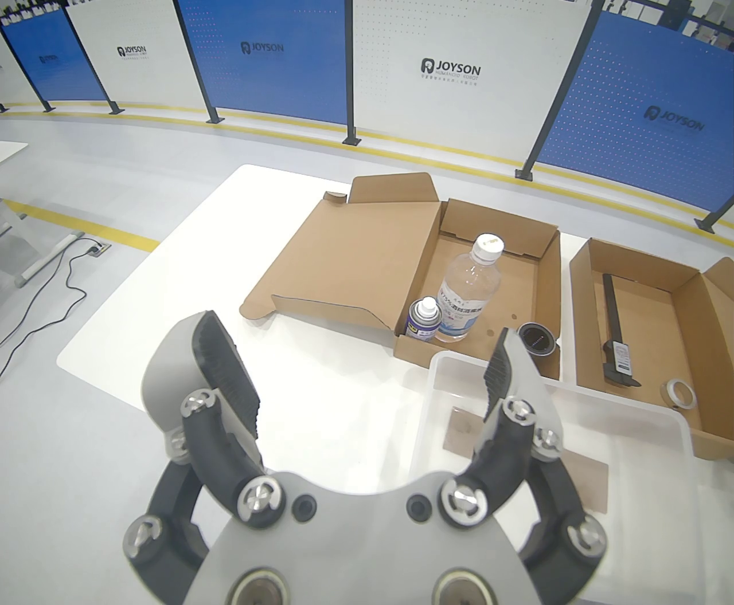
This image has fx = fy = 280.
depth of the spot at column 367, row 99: 2.132 m
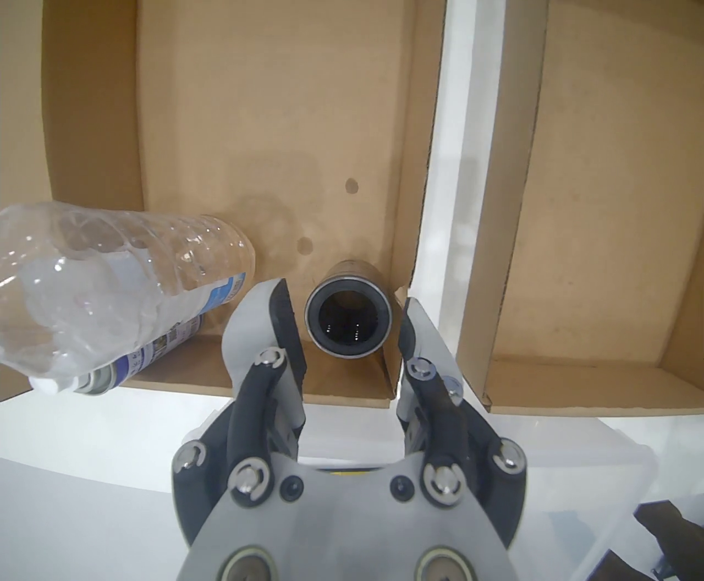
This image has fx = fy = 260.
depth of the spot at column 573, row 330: 0.220 m
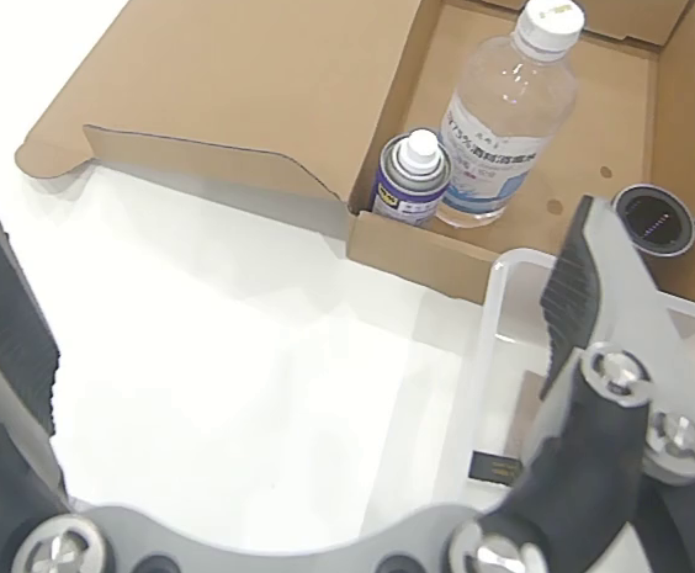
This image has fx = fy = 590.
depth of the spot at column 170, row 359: 0.390 m
